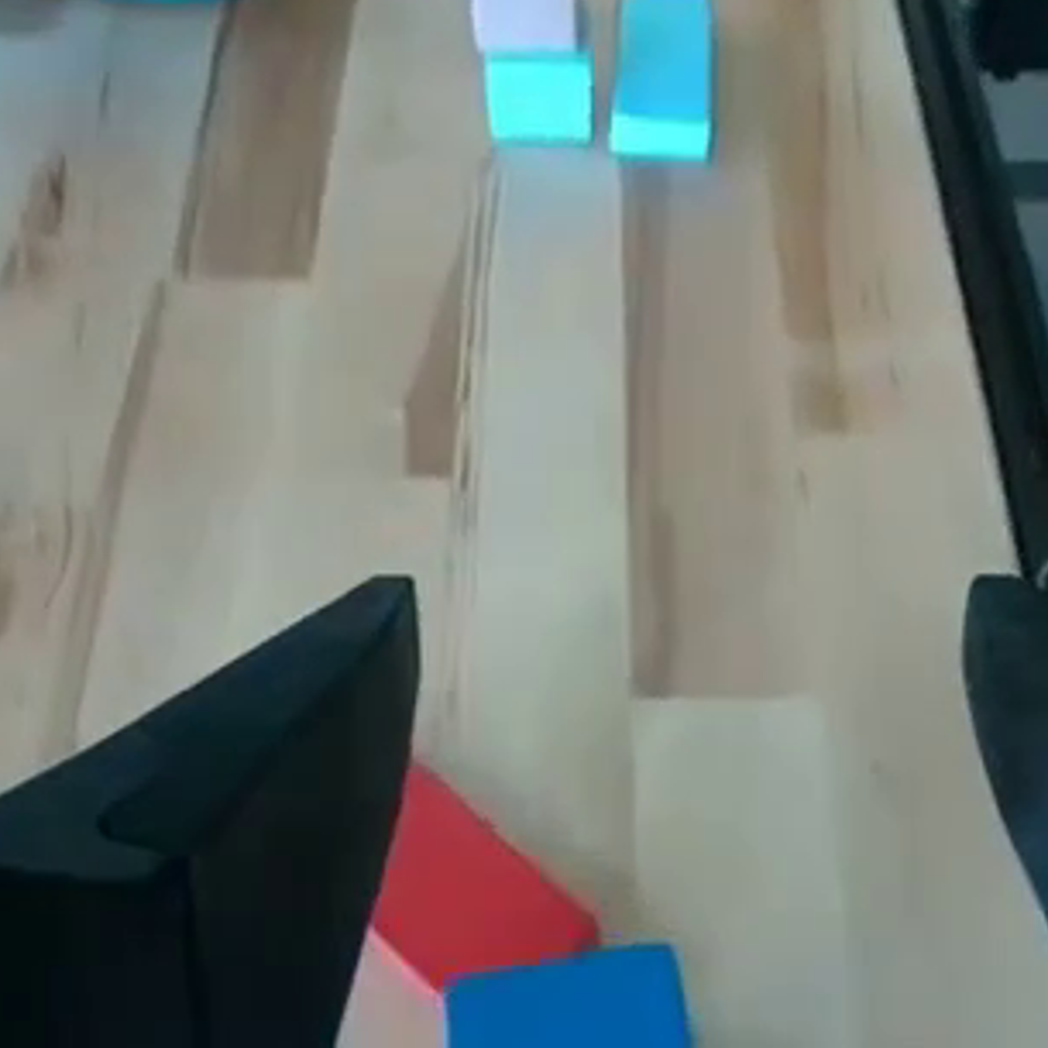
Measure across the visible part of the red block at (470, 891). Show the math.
True size ≈ 2.8 cm
Edge pixels: (407, 964), (509, 848)
Size in the image = √((509 − 407)² + (964 − 848)²) = 154 px
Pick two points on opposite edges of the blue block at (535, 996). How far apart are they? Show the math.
True size ≈ 3.0 cm
Edge pixels: (444, 996), (682, 996)
Size in the image = 682 − 444 = 238 px
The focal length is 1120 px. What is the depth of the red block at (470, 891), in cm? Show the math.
Distance from the camera = focal length × true size ÷ size in the image = 1120 × 2.8 ÷ 154 = 20.4 cm
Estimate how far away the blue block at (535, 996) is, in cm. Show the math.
Distance from the camera = focal length × true size ÷ size in the image = 1120 × 3.0 ÷ 238 = 14.1 cm
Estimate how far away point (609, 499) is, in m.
0.28
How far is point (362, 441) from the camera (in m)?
0.29
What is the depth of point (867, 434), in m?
0.29
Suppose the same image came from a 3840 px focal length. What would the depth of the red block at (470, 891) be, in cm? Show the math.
Distance from the camera = focal length × true size ÷ size in the image = 3840 × 2.8 ÷ 154 = 69.8 cm
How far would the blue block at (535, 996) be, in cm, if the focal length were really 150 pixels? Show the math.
Distance from the camera = focal length × true size ÷ size in the image = 150 × 3.0 ÷ 238 = 1.9 cm
